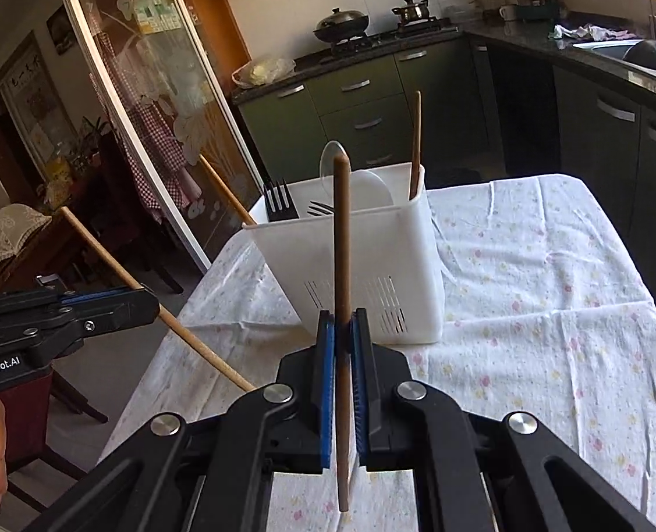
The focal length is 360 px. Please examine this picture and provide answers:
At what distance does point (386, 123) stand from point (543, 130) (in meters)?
0.950

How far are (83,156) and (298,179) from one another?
57.28 inches

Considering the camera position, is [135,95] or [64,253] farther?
[64,253]

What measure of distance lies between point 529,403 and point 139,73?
1.470 m

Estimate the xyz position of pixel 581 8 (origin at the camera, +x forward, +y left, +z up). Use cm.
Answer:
(99.8, -116.0, 114.7)

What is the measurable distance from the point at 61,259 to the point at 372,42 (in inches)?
94.17

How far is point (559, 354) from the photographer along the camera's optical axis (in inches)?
10.18

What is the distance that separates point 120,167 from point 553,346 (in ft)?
5.973

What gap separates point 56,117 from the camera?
93.08 inches

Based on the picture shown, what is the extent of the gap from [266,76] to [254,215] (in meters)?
1.727

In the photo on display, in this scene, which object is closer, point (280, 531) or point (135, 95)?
point (280, 531)

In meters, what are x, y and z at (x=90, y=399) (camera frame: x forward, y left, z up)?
(1.484, 1.237, -0.722)

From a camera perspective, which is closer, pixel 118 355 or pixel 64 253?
pixel 118 355

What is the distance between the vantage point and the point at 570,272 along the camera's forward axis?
0.310 metres

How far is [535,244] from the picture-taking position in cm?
36.4

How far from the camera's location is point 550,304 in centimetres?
29.9

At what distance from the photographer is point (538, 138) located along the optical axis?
1.055 m

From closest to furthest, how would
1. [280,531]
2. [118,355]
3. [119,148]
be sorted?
1. [280,531]
2. [119,148]
3. [118,355]

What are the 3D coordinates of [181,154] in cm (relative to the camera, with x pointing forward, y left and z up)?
(130.8, 59.0, 43.9)

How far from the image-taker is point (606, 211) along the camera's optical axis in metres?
0.704

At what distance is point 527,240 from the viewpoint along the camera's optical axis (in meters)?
0.374

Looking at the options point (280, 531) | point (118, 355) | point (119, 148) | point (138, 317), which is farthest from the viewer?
point (118, 355)

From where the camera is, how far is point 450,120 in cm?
173.0
